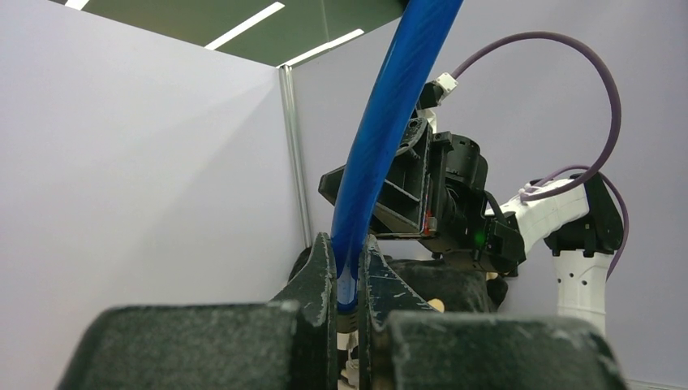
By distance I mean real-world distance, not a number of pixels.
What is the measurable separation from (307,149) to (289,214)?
221mm

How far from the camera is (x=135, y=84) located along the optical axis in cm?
80.0

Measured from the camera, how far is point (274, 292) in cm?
106.3

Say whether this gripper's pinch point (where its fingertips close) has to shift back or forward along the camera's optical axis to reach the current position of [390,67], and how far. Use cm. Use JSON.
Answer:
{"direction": "back", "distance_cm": 6.4}

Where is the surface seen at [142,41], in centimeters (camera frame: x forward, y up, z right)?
(82.3, 36.5, -49.2)

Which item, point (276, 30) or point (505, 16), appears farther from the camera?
point (276, 30)

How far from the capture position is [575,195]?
1.571ft

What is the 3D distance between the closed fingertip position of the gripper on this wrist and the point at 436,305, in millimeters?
679

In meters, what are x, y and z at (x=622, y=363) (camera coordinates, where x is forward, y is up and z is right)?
(0.732, -0.356, 0.577)

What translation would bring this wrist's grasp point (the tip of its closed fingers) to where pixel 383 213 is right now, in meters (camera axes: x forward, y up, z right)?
(0.097, 0.007, 0.024)

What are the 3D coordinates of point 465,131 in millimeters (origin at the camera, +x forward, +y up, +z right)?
(872, 159, 288)

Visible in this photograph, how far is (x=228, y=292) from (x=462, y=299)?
0.598 m

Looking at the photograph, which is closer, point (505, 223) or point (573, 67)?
point (505, 223)

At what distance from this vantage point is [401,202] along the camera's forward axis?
266 mm

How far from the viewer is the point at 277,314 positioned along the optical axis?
34mm

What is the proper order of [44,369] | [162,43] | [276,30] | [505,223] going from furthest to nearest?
1. [276,30]
2. [162,43]
3. [44,369]
4. [505,223]

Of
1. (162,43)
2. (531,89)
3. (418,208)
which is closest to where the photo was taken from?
(418,208)

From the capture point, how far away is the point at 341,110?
1.074m

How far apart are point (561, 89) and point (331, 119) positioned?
62.1 centimetres

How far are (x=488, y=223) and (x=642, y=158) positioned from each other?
54.3 cm

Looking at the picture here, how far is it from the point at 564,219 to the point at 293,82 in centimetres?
94.9

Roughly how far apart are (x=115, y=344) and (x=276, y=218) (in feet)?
3.575

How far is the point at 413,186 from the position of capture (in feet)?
0.912

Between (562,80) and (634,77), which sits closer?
(634,77)

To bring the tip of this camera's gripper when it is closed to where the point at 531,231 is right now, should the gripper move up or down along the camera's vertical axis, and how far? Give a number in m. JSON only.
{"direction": "down", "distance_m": 0.025}

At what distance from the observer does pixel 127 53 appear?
795mm

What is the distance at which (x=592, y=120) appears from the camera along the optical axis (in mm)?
721
